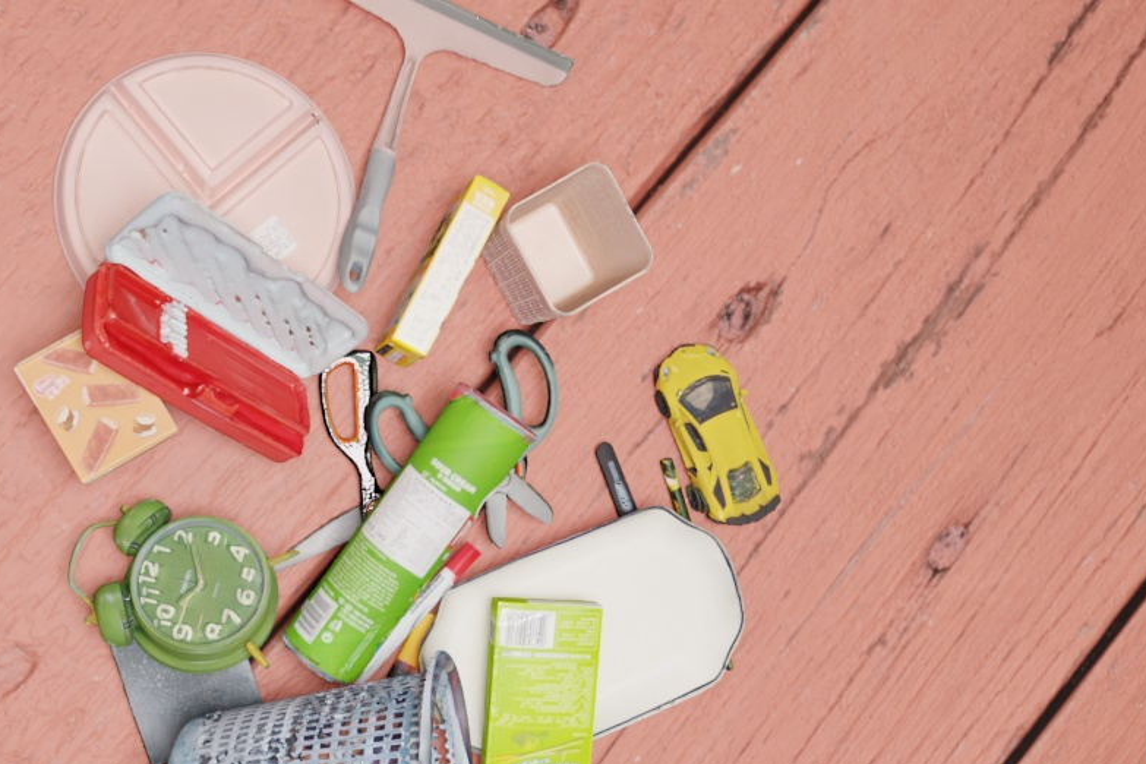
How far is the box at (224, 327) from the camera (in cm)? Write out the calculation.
Edge pixels: (107, 244), (325, 370)
Real span across the line of sight ≈ 17.7 cm
Apparent span = √((325 − 107)² + (370 − 244)²) = 252 px
Focal length ≈ 1340 px
Depth = focal length × real span / apparent span = 1340 × 17.7 / 252 = 94.1 cm
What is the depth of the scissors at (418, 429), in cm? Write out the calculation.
Edge pixels: (501, 333), (501, 547)
Real span across the line of sight ≈ 16.6 cm
Apparent span = 547 − 333 = 214 px
Depth = focal length × real span / apparent span = 1340 × 16.6 / 214 = 103.9 cm
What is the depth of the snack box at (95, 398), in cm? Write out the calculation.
Edge pixels: (59, 338), (132, 460)
Real span across the line of sight ≈ 10.2 cm
Apparent span = √((132 − 59)² + (460 − 338)²) = 142 px
Depth = focal length × real span / apparent span = 1340 × 10.2 / 142 = 96.3 cm
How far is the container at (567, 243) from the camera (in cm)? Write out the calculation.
Edge pixels: (497, 284), (631, 210)
Real span across the line of sight ≈ 11.7 cm
Apparent span = √((631 − 497)² + (284 − 210)²) = 153 px
Depth = focal length × real span / apparent span = 1340 × 11.7 / 153 = 102.5 cm
